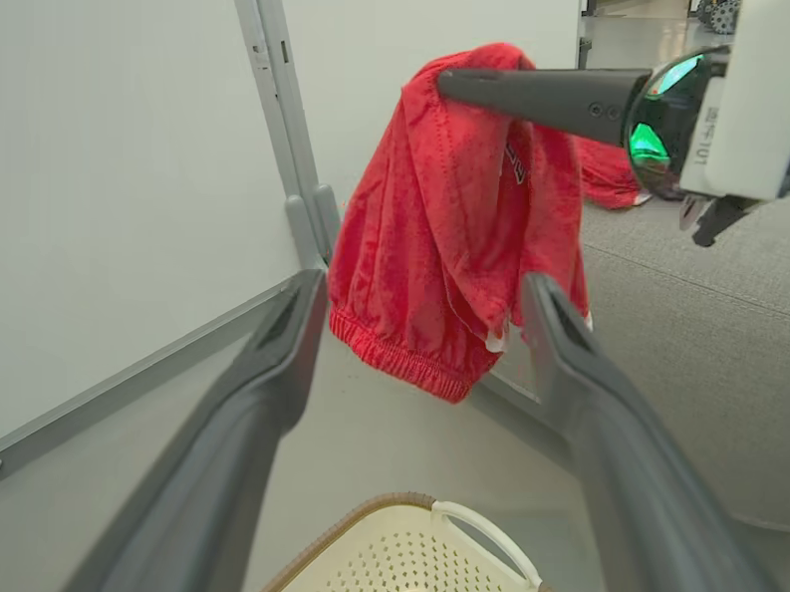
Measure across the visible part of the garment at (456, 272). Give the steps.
Actual span ≈ 17.1 cm
Edges: (445, 57), (463, 398)
Apparent span = √((463 - 445)² + (398 - 57)²) = 341 px
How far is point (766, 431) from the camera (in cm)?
40.3
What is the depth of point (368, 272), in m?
0.248
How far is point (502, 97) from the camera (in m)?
0.189
